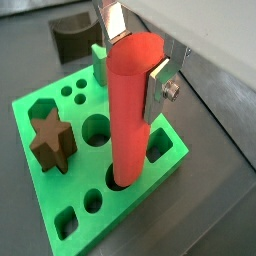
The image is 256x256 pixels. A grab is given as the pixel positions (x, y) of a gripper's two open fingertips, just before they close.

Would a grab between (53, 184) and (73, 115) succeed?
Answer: Yes

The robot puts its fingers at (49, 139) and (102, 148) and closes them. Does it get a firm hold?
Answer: No

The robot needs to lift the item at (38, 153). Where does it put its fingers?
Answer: [[28, 162], [78, 129]]

